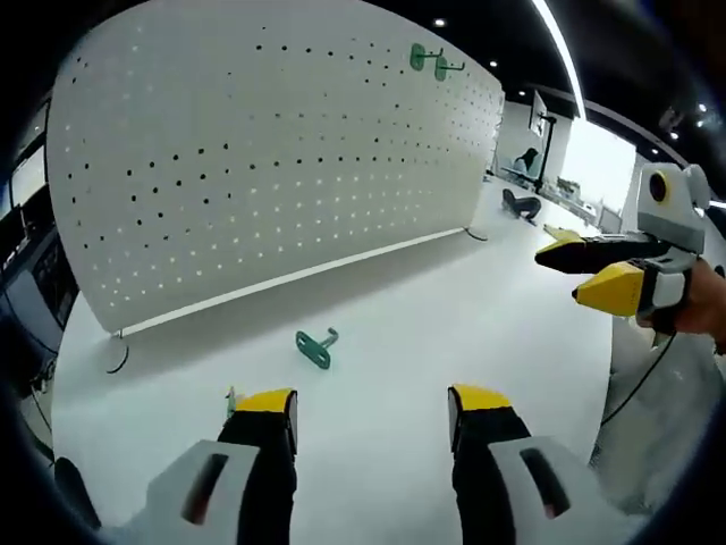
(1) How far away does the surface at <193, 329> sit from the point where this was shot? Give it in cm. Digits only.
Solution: 21.4
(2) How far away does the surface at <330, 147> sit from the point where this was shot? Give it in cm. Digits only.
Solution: 24.0
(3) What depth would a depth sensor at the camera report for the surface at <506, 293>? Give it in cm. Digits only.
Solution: 33.8
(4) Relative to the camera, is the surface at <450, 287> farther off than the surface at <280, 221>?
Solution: Yep
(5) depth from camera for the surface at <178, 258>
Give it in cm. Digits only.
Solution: 19.6
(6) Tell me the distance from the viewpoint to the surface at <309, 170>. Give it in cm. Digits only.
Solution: 24.3
